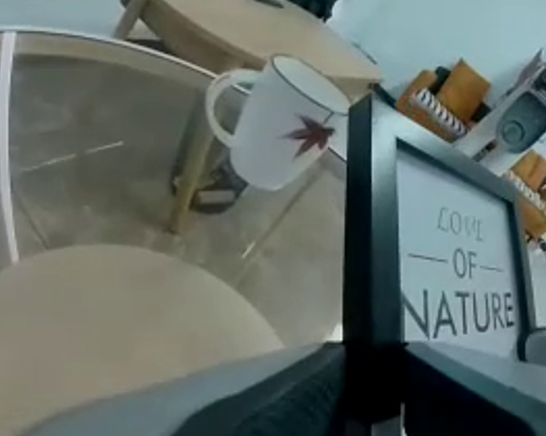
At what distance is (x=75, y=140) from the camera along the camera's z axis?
0.320 metres

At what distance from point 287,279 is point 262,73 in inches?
13.12

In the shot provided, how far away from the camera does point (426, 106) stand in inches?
82.87

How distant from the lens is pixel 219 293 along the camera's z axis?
18.54 inches

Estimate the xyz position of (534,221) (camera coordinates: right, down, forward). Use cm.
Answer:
(214.0, 6.4, 201.2)

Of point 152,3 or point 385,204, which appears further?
point 152,3

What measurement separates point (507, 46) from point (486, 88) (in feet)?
1.488

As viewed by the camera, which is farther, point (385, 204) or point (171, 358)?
point (171, 358)

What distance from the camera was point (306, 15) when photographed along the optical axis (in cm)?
108.2

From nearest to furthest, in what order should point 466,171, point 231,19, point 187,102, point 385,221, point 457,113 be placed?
point 385,221, point 466,171, point 187,102, point 231,19, point 457,113

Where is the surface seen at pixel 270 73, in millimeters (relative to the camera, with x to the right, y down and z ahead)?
(-5, -97, 203)

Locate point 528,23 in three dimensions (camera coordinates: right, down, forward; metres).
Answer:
(2.151, -1.750, 1.844)

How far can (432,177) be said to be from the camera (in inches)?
5.04

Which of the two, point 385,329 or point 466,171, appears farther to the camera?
point 466,171

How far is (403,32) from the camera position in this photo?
2458 mm

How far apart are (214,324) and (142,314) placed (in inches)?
3.82

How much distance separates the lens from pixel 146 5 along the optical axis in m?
0.592

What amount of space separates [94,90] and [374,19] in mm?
2741

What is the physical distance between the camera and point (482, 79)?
86.73 inches

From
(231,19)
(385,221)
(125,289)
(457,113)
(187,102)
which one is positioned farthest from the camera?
(457,113)

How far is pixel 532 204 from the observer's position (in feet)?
6.450

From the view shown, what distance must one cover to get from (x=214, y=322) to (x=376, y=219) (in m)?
0.387

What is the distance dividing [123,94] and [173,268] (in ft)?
0.793
